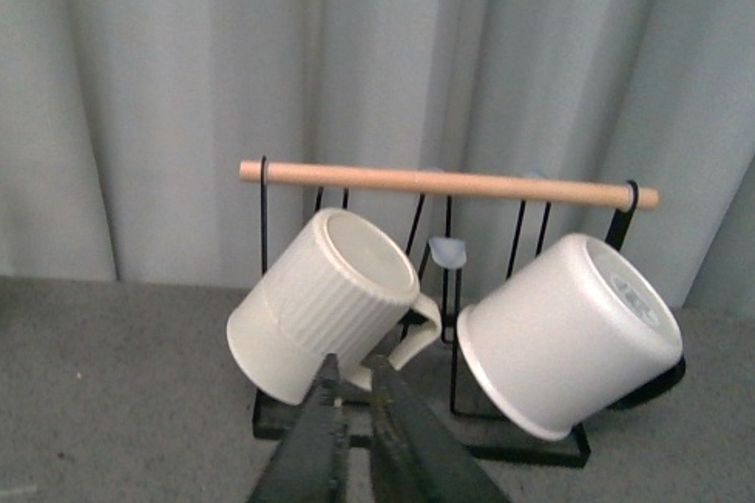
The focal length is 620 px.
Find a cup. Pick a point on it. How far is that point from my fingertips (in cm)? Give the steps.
Where the fingertips would meet: at (339, 370), depth ≈ 10.0 cm
Cup: at (340, 287), depth ≈ 32.5 cm
Forward = object depth - fingertip depth = 32.5 - 10.0 = 22.5 cm
Right of the fingertips ≈ 1.8 cm
Down from the fingertips ≈ 0.7 cm
Distance = √(forward² + right² + down²) = √(22.5² + 1.8² + 0.7²) = 22.6 cm
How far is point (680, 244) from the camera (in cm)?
52.4
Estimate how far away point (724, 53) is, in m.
0.44
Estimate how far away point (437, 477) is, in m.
0.07
